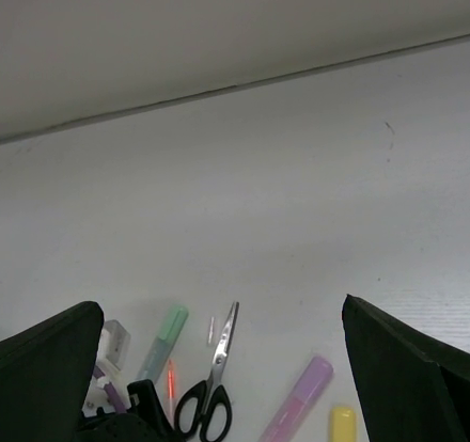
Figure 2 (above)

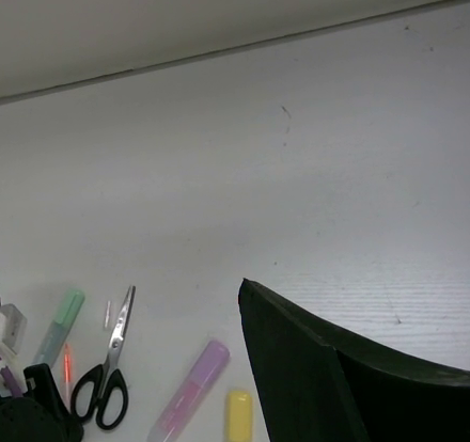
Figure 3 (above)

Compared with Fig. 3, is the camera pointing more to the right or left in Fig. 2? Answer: left
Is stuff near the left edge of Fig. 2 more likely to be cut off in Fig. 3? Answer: yes
